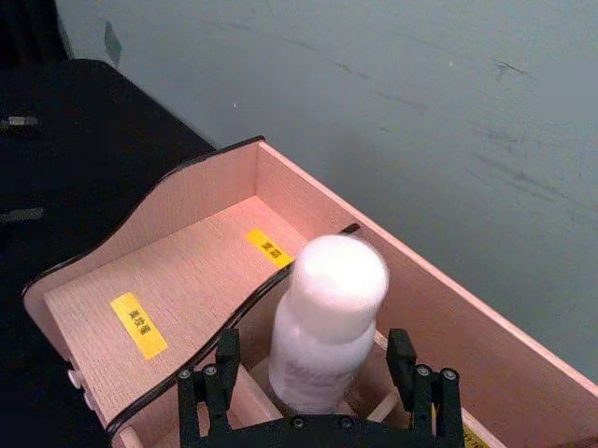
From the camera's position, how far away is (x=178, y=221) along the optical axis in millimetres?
277

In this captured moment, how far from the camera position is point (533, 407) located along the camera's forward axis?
0.639ft

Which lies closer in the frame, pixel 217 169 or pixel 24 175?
pixel 217 169

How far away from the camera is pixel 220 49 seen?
1.384 ft

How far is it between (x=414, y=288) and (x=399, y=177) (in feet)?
0.410

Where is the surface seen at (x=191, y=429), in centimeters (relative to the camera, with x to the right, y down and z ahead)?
(-3.3, 6.5, 11.5)

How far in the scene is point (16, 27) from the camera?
716 millimetres

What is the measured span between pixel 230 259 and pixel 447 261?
0.616 ft

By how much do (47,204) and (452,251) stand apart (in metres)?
0.418

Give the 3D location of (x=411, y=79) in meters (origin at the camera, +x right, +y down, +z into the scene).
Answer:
(0.085, -0.107, 0.271)

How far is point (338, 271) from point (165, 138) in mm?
462

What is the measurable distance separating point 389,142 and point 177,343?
22.4 cm

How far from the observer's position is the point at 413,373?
138 mm

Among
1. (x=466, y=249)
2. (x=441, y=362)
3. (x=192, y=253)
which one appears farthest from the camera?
(x=466, y=249)

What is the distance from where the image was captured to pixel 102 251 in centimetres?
24.4

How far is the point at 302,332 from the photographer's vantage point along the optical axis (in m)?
0.144

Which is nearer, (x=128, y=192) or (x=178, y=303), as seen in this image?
(x=178, y=303)

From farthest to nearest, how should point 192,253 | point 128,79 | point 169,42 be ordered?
point 128,79
point 169,42
point 192,253

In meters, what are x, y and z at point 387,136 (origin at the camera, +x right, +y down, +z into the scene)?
(0.076, -0.074, 0.309)

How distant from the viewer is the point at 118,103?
57.5cm

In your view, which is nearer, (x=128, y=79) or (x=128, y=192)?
(x=128, y=192)

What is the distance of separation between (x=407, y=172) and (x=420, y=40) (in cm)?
10.1

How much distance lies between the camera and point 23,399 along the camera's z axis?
26.0cm
